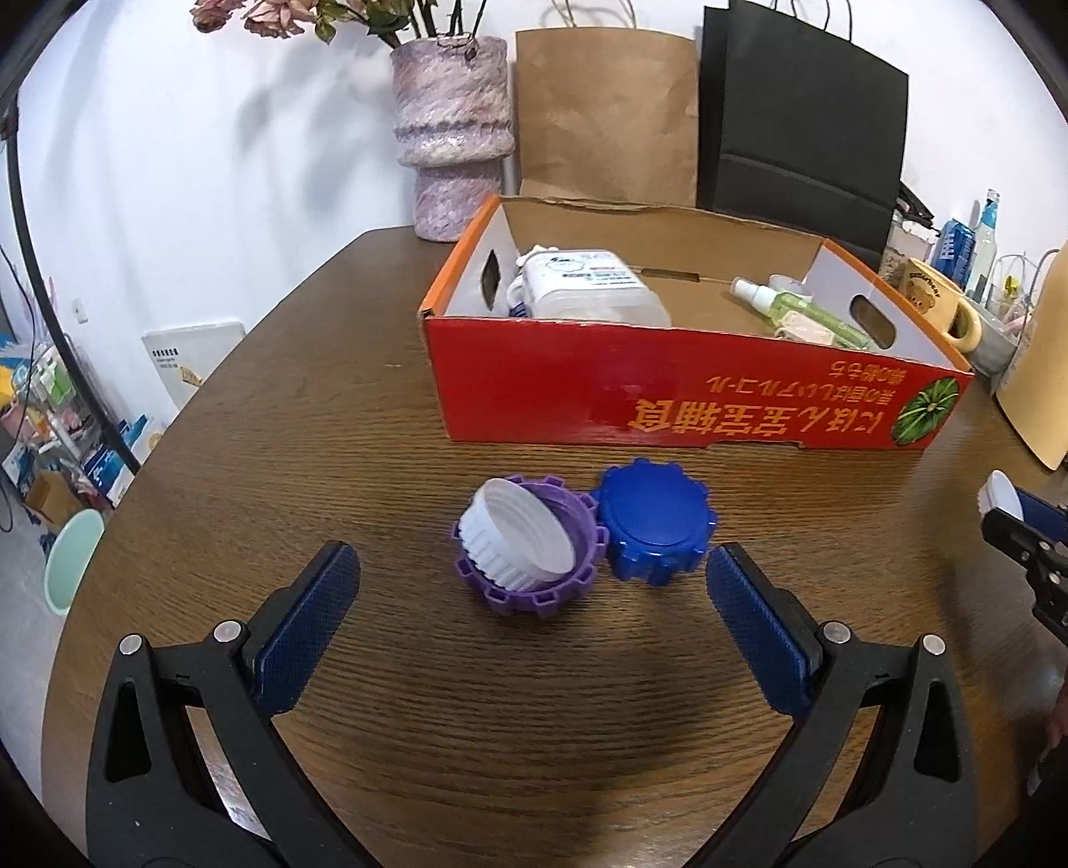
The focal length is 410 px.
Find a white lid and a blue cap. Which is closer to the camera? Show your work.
White lid: at (513, 537), depth: about 12.1 cm
Blue cap: at (654, 511), depth: about 14.9 cm
Comparison: 12.1 < 14.9
Answer: white lid
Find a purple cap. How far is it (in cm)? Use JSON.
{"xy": [576, 511], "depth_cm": 14.5}
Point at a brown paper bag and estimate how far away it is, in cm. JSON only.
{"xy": [606, 101], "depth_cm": 33.3}
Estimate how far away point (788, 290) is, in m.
0.294
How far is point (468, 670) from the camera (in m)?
0.120
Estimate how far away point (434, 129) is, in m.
0.317
